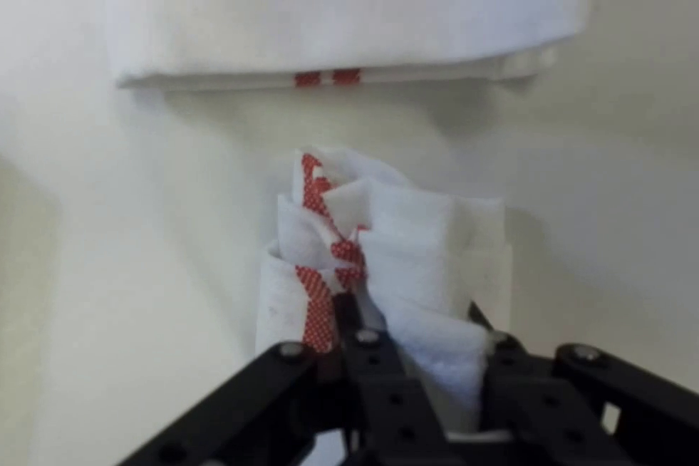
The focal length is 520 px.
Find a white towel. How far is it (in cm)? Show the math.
Location: (184, 43)
Endpoints: (107, 44), (552, 44)
Span in the image = 552 - 107 = 445 px
Actual span ~ 15.1 cm
Depth = focal length * actual span / span in the image = 520 * 15.1 / 445 = 17.6 cm
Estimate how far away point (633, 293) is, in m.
0.190
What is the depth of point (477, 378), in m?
0.123
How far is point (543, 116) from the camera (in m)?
0.186
